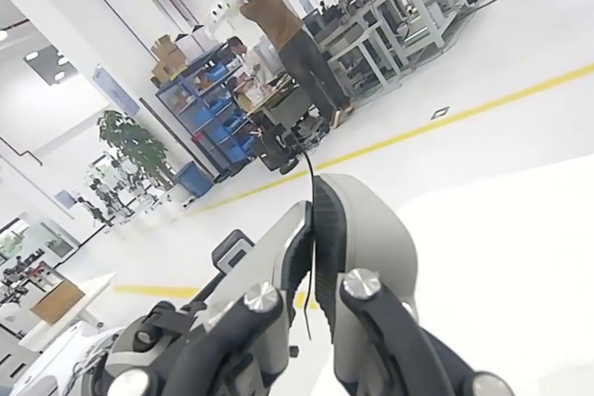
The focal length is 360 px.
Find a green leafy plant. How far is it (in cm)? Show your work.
Position in the image: (120, 132)
Endpoints: (101, 115), (175, 178)
Span in pixels = sqrt((175 - 101)^2 + (178 - 115)^2) = 97 px
Physical span: about 142.4 cm
Depth = focal length * physical span / span in pixels = 360 * 142.4 / 97 = 528.5 cm
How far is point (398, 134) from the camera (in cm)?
277.7
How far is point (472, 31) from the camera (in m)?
3.555
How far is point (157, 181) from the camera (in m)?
5.681
